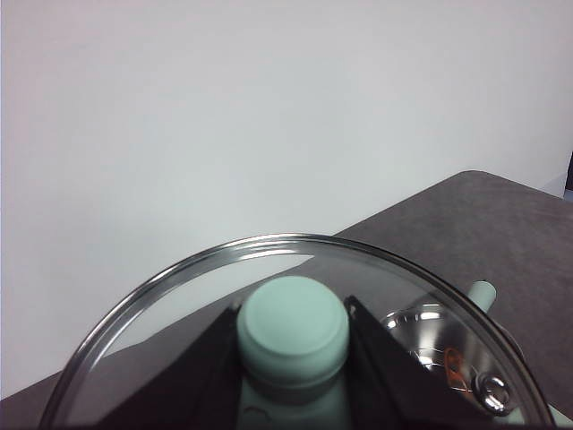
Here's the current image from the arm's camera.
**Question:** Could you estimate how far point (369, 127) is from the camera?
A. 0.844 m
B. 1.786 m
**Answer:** A. 0.844 m

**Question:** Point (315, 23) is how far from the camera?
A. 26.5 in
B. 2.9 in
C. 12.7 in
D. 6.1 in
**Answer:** A. 26.5 in

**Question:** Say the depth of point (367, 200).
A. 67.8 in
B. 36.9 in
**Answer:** B. 36.9 in

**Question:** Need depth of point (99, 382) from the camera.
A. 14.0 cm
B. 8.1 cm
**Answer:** A. 14.0 cm

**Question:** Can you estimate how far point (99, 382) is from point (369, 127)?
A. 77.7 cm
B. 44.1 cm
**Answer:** A. 77.7 cm

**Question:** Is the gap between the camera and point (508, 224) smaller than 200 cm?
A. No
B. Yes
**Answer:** B. Yes

